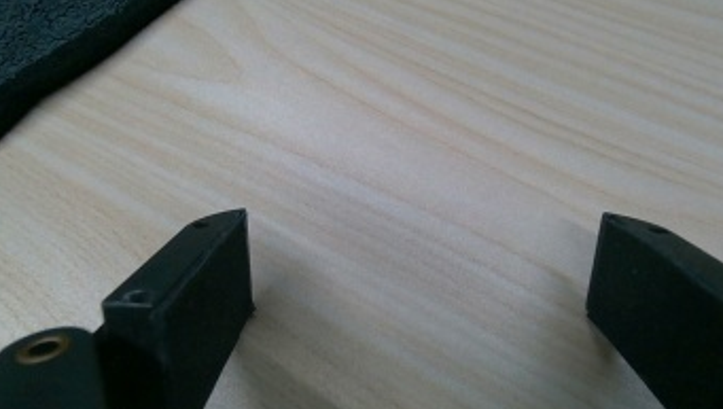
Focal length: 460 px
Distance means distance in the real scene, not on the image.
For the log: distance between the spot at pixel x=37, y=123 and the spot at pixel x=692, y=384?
In the real scene, the spot at pixel x=37, y=123 and the spot at pixel x=692, y=384 are separated by 0.163 m, point to point.

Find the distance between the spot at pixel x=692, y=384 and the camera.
The spot at pixel x=692, y=384 has a depth from the camera of 0.066 m.

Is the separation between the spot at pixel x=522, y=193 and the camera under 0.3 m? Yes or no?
yes

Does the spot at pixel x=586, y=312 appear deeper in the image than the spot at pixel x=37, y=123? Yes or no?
no

